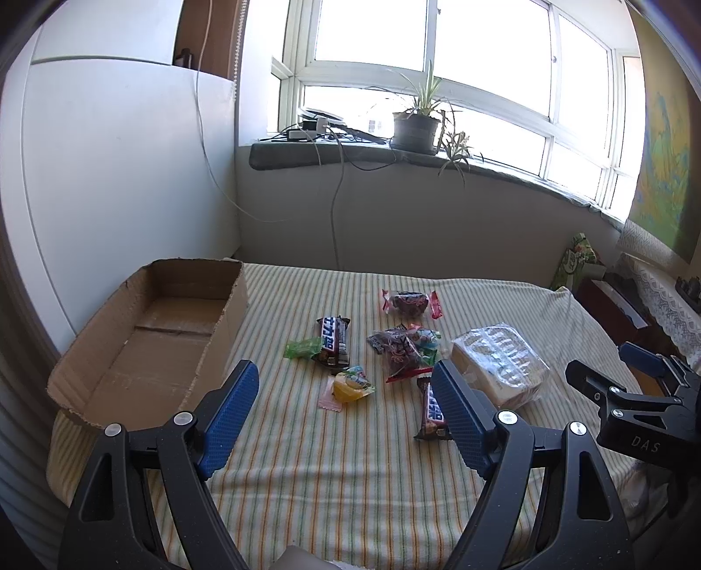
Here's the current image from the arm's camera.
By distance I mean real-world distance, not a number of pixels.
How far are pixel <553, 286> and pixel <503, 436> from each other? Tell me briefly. Around 113.2 centimeters.
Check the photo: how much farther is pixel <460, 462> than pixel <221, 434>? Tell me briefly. 11.7 centimeters more distance.
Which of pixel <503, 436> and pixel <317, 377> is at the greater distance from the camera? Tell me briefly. Farther: pixel <317, 377>
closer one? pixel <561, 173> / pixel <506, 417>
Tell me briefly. That's pixel <506, 417>.
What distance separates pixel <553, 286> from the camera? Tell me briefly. Around 85.7 centimeters.
